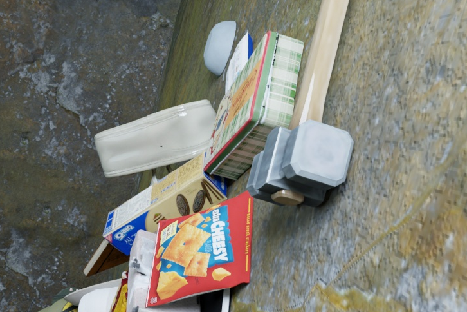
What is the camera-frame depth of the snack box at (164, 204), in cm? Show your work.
Edge pixels: (109, 243), (223, 178)
Physical size across the view: about 19.7 cm
Size in the image = sqrt((223 - 109)^2 + (243 - 178)^2) = 131 px
Focal length: about 590 px
Distance from the camera = focal length * physical size / size in the image = 590 * 19.7 / 131 = 88.7 cm
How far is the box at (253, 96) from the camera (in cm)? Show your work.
Edge pixels: (278, 32), (233, 180)
Physical size across the view: about 19.0 cm
Size in the image = sqrt((278 - 233)^2 + (180 - 32)^2) = 155 px
Distance from the camera = focal length * physical size / size in the image = 590 * 19.0 / 155 = 72.3 cm
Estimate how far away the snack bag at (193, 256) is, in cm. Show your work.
Edge pixels: (247, 192), (146, 306)
Physical size across the view: about 18.2 cm
Size in the image = sqrt((247 - 146)^2 + (306 - 192)^2) = 152 px
Distance from the camera = focal length * physical size / size in the image = 590 * 18.2 / 152 = 70.6 cm
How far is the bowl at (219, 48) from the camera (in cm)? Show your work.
Edge pixels: (230, 20), (212, 73)
Physical size across the view: about 10.8 cm
Size in the image = sqrt((230 - 212)^2 + (73 - 20)^2) = 56 px
Distance from the camera = focal length * physical size / size in the image = 590 * 10.8 / 56 = 113.8 cm
